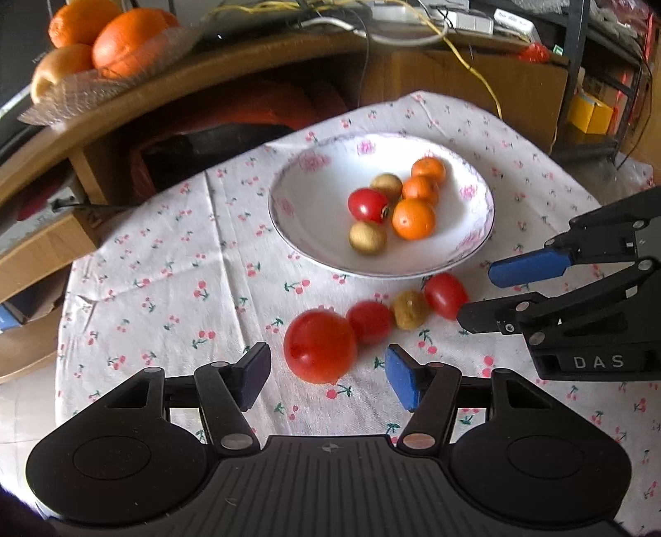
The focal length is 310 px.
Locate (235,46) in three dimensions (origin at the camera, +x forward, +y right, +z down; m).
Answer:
(0.270, -0.109, -0.268)

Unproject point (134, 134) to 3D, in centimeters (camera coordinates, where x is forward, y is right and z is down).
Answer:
(33.2, -27.0, -20.1)

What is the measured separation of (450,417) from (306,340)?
10.2 cm

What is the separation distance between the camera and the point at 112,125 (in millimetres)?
228

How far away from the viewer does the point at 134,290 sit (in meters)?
0.237

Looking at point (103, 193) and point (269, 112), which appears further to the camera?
point (269, 112)

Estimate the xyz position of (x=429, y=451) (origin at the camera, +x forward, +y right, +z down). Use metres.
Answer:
(0.057, 0.022, 0.038)

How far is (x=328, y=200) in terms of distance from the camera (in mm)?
270

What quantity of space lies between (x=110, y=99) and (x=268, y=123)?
0.214m

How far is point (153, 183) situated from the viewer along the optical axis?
1.128 ft

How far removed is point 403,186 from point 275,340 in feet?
0.529

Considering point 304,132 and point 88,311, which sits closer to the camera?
point 88,311

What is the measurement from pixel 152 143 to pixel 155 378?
1.181ft

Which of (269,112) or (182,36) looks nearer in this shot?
(182,36)

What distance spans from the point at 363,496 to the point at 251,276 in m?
0.208

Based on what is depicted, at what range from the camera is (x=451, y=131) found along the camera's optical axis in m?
0.342

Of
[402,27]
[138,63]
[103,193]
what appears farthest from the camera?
[402,27]

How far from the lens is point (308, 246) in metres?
0.220

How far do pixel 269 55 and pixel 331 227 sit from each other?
0.660 feet

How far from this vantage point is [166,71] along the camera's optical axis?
23.9 centimetres

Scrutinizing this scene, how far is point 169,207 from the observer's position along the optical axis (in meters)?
0.303

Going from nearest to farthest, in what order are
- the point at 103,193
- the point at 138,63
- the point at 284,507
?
the point at 284,507, the point at 138,63, the point at 103,193

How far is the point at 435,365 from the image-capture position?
105mm
